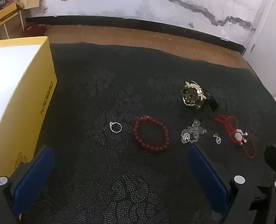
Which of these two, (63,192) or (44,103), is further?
(44,103)

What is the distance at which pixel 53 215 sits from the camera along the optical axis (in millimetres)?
171

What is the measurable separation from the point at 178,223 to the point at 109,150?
158 mm

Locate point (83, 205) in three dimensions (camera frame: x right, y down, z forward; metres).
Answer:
(-0.071, 0.131, 0.191)

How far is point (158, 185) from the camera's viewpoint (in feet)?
0.748

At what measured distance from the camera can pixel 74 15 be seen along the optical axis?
1298 mm

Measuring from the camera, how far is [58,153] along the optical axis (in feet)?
0.748

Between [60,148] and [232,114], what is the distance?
365mm

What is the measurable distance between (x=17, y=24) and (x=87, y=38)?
67.0cm

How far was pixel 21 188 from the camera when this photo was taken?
0.190 feet

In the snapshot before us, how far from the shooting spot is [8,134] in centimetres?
14.1

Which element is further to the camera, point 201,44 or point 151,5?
point 201,44

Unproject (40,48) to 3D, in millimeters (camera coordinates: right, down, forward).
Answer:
(-148, -96, 205)

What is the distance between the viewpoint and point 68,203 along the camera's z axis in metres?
0.187

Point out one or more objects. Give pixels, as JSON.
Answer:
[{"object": "ring", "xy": [115, 127]}]

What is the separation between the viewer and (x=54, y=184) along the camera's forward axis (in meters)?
0.198

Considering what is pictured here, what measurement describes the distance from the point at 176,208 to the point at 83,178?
14.5 centimetres

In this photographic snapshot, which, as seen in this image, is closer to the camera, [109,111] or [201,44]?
[109,111]
